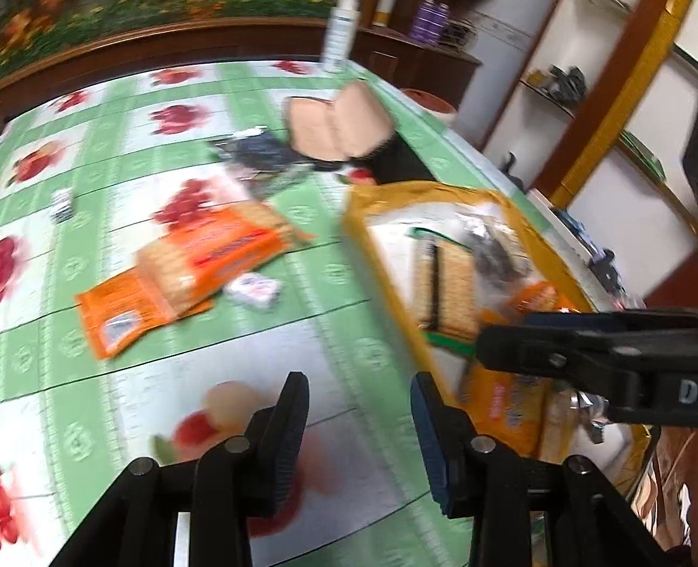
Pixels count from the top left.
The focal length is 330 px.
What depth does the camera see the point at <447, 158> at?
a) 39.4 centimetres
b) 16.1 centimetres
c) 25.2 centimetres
a)
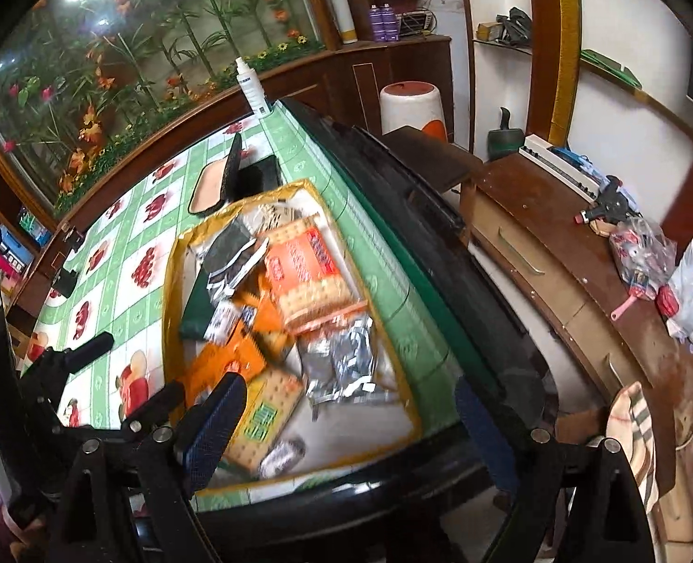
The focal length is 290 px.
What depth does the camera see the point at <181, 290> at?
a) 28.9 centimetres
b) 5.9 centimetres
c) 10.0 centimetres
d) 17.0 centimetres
a)
